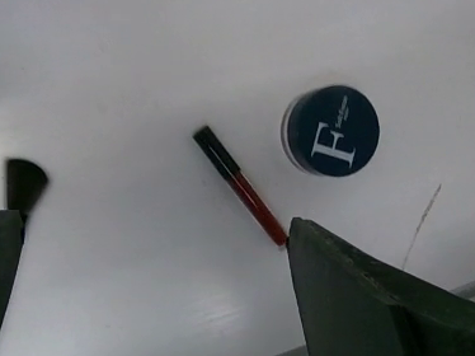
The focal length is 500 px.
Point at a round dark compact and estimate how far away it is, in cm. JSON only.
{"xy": [330, 127], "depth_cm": 33.7}
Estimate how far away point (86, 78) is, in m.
0.325
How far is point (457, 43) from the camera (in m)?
0.388
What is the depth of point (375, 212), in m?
0.377
